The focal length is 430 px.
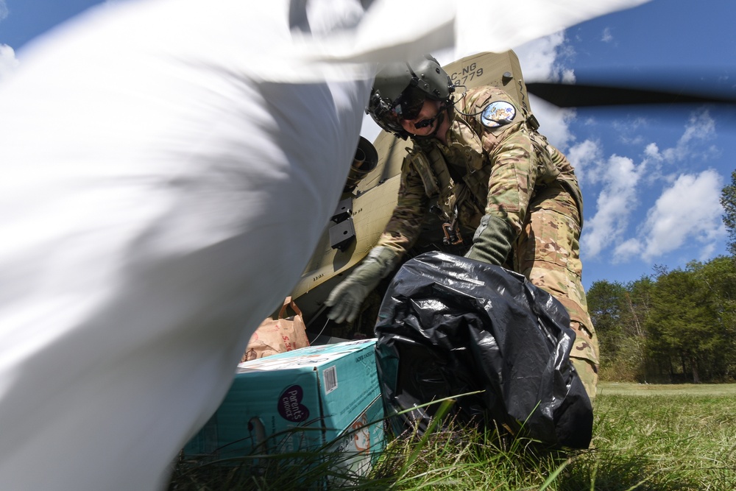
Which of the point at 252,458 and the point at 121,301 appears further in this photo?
the point at 252,458

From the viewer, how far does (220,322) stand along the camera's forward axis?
0.43 m

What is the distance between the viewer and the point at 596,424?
5.43 feet

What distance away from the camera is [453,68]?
3438 millimetres

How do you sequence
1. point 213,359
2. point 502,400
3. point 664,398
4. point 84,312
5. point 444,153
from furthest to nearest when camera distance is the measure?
point 664,398
point 444,153
point 502,400
point 213,359
point 84,312

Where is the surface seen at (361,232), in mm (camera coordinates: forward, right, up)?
(3209, -47, 94)

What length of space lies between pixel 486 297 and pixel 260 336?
1376 millimetres

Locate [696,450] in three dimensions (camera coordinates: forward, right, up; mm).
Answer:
(1408, 1087, -679)

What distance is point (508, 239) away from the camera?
4.97 feet

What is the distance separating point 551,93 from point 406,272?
1.04 m

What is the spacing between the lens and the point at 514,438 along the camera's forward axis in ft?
3.72

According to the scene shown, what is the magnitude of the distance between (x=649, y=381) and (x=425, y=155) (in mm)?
27473

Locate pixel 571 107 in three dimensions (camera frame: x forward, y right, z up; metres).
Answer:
(1.52, 0.73, 0.50)

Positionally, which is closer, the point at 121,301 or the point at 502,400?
the point at 121,301

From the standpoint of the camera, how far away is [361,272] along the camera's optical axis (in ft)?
5.92

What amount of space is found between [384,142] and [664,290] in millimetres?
31389

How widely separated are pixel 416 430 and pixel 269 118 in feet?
2.90

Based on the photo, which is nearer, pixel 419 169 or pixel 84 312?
pixel 84 312

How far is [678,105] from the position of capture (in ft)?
3.17

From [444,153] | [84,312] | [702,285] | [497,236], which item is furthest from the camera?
[702,285]

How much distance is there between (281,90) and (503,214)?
1.26 m

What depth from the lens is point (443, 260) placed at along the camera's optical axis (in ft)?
4.04

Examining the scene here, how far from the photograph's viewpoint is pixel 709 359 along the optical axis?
2417cm
